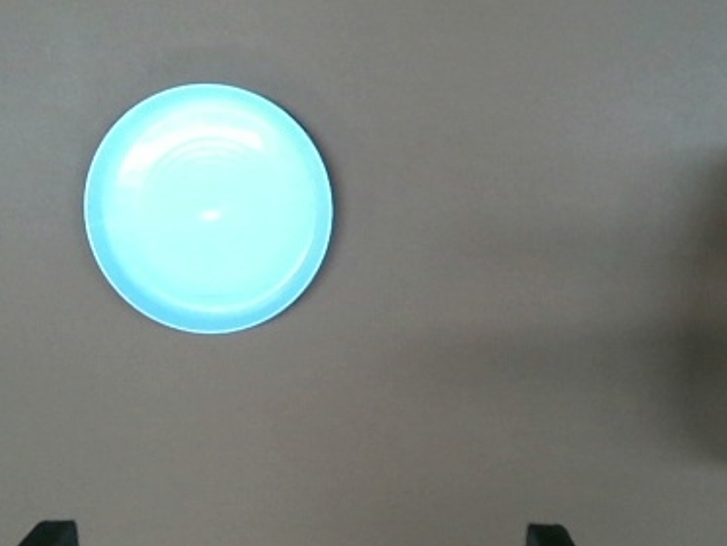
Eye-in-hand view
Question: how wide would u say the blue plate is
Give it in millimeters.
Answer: approx. 187 millimeters

